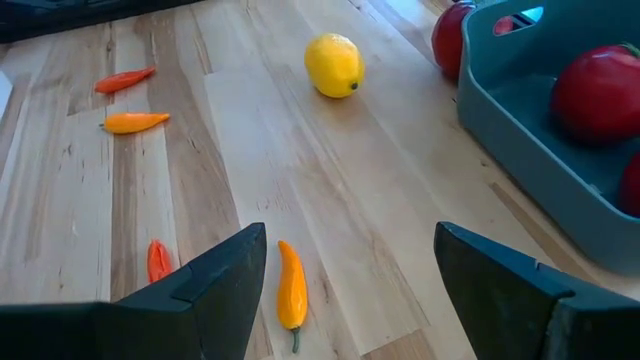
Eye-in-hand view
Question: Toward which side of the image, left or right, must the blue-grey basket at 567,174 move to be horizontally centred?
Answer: Left

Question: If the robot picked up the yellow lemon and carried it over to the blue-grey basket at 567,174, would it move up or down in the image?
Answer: Down

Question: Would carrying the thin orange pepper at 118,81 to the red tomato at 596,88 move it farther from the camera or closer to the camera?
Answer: Closer

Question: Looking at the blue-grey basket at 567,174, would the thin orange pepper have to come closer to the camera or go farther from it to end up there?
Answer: Closer

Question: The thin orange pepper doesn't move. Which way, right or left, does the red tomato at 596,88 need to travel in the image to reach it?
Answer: Left

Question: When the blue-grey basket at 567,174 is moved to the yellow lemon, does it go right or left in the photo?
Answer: Left

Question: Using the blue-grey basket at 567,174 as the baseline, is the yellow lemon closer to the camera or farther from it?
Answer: Farther

